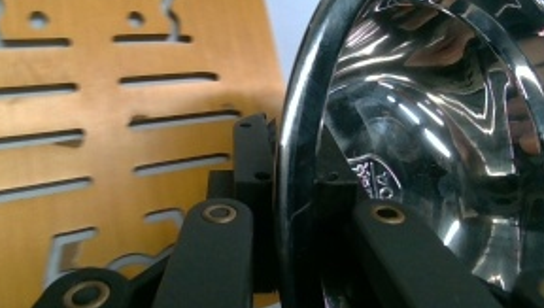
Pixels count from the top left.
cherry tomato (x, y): not in frame
est. distance the surface at (235, 284) to the surface at (473, 123): 142mm
the surface at (465, 46) observed depth: 155mm
